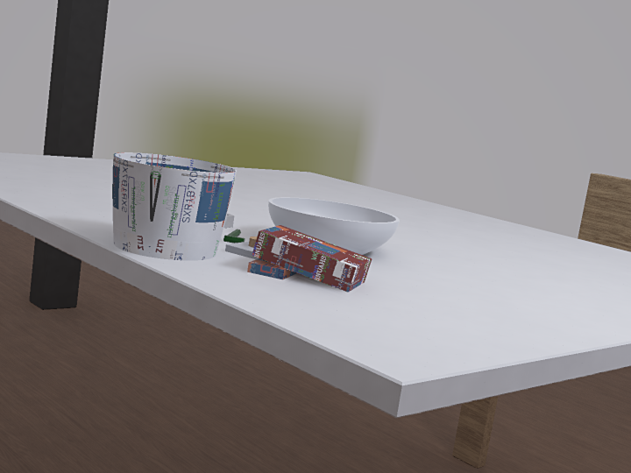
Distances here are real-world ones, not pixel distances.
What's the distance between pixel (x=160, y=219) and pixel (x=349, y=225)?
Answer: around 0.264 m
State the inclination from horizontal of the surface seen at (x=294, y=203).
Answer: around 80 deg
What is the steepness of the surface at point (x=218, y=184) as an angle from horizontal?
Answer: around 86 deg
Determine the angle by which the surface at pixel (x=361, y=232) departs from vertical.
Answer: around 18 deg
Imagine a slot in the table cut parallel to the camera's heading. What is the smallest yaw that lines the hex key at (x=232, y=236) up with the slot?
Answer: around 6 deg
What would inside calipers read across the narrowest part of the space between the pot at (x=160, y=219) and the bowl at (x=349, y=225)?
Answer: around 0.102 m
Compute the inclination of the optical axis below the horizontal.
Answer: around 9 deg
